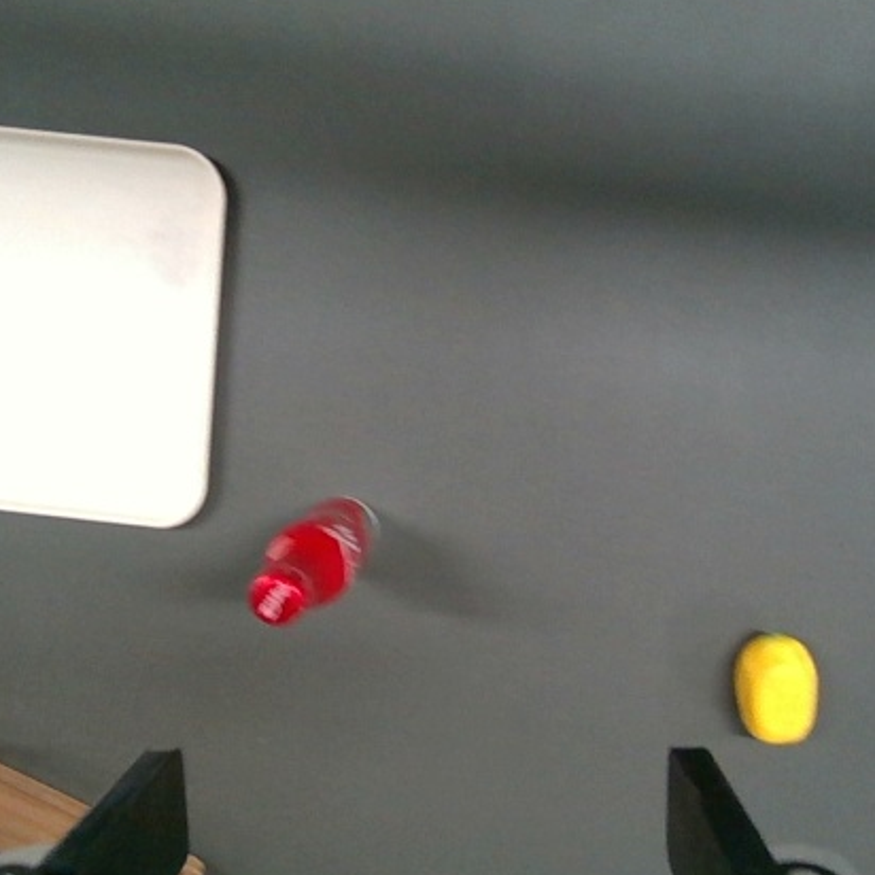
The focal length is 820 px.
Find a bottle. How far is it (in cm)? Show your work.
Pixel: (315, 557)
Endpoints: (281, 531), (343, 593)
Apparent size = √((343 − 281)² + (593 − 531)²) = 88 px
Actual size ≈ 5.4 cm
Depth = focal length × actual size / apparent size = 820 × 5.4 / 88 = 50.3 cm
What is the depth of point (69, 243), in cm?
57.4
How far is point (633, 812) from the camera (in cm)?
62.6
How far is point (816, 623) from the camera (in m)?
0.605
